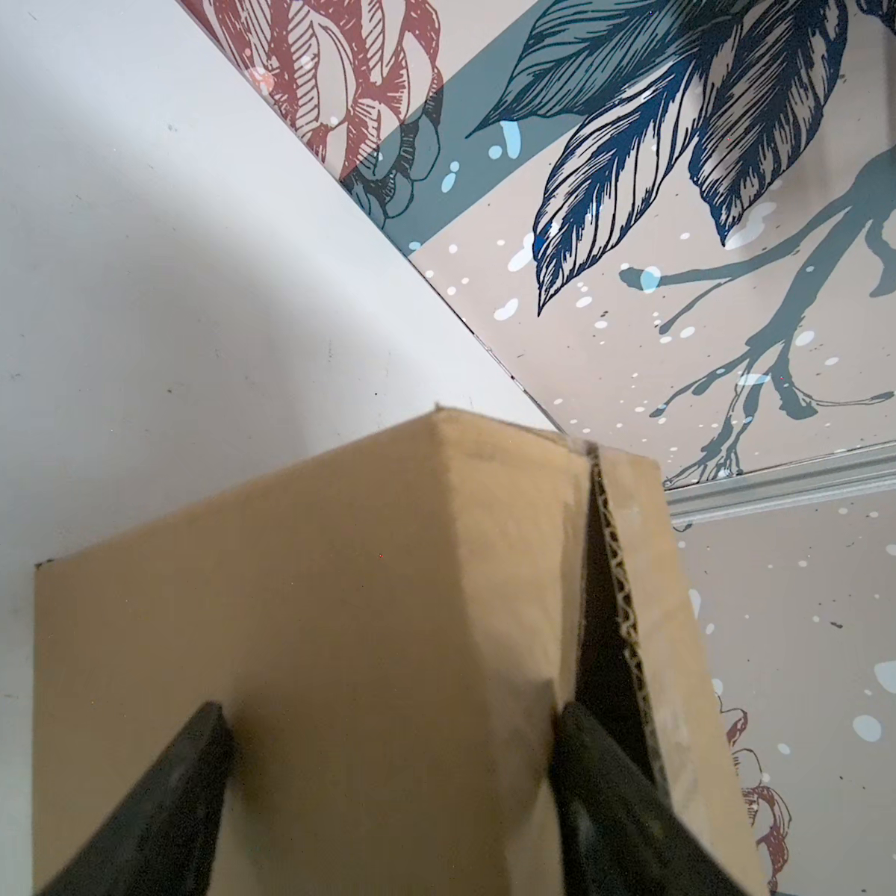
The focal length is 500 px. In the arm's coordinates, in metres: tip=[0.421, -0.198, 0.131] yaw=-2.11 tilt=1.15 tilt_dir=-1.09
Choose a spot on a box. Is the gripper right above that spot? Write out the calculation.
Box: pixel (361, 599)
Spot straight below the gripper: (91, 709)
Gap right in the picture: about -0.025 m, after correcting for the viewing angle (in raw pixels, the point is right of the landing spot)
Gap up in the picture: about 0.018 m
Picture right, in the arm's axes = (cos(yaw), sin(yaw)) = (cos(-2.11), sin(-2.11)) = (-0.513, -0.858)
Picture up, in the arm's axes = (-sin(yaw), cos(yaw)) = (0.858, -0.513)
Move = gap right * picture right + gap up * picture up = -0.025 * (-0.513, -0.858) + 0.018 * (0.858, -0.513) = (0.028, 0.012) m
Goal = tip + move = (0.421, -0.198) + (0.028, 0.012) = (0.449, -0.186) m
Length of the move = sqrt(0.028^2 + 0.012^2) = 0.030 m
Lined up (within 0.02 m)? 0.030 >= 0.02, so no
